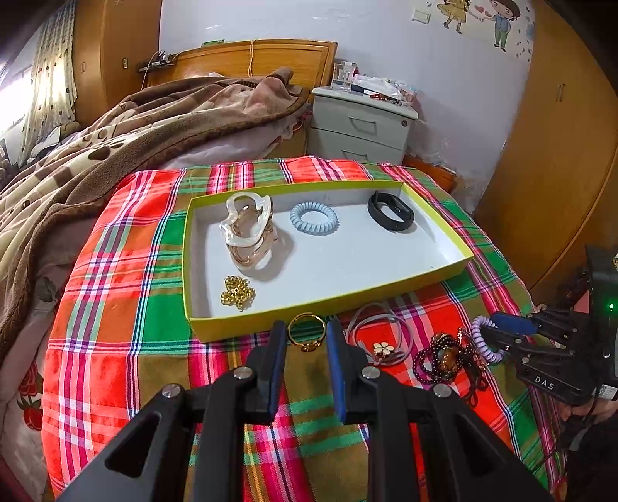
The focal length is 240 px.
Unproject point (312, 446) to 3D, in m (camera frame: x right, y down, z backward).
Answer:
(0.004, 0.117, -0.121)

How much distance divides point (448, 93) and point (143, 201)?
4.614ft

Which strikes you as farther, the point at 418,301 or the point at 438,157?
the point at 438,157

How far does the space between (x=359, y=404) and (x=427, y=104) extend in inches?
55.30

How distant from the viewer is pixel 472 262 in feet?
0.835

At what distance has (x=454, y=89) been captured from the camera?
2.660ft

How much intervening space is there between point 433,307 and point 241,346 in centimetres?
17.7

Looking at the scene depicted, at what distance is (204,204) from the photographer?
9.22 inches

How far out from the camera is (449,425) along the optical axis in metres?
0.049

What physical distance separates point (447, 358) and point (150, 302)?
0.823 ft

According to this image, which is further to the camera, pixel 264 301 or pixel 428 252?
pixel 428 252

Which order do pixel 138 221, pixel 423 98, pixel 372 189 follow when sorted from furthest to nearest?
pixel 423 98 → pixel 372 189 → pixel 138 221

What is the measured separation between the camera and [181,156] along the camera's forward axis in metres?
0.422

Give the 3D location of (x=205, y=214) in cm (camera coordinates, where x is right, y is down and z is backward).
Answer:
(-11.0, -5.7, -24.0)

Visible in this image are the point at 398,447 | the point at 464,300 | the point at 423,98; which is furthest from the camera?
the point at 423,98

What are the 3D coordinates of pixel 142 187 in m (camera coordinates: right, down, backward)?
(-0.245, -0.117, -0.282)

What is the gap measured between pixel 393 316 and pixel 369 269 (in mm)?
54

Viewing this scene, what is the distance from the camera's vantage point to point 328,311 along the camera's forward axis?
6.95 inches

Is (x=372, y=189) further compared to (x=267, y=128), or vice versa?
(x=267, y=128)

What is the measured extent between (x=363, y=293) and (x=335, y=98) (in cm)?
83.6

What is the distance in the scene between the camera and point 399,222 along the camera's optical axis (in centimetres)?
26.2

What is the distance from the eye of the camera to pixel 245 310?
181mm

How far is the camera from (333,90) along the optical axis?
0.724 metres
